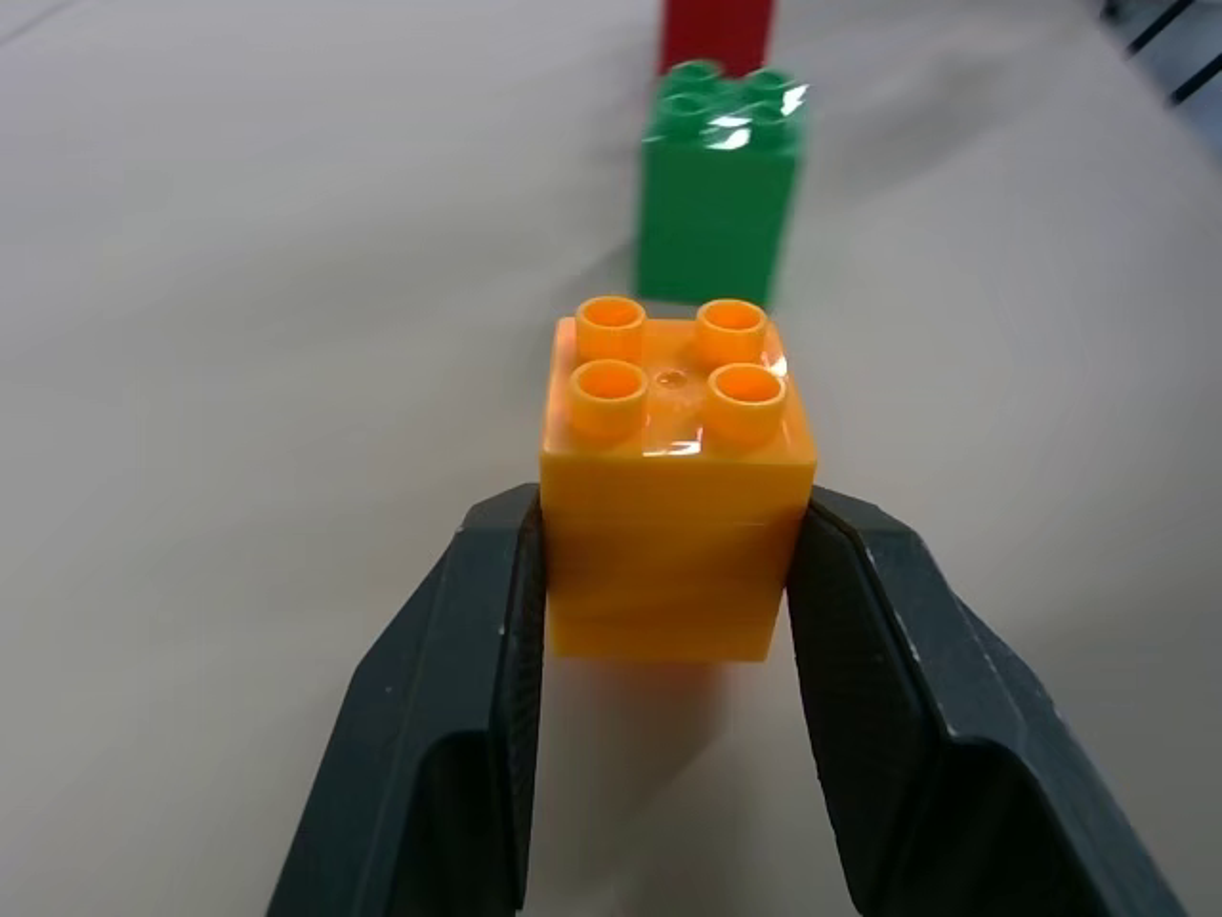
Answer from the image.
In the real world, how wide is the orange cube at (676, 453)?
3.1 cm
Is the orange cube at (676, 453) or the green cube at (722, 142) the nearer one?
The orange cube
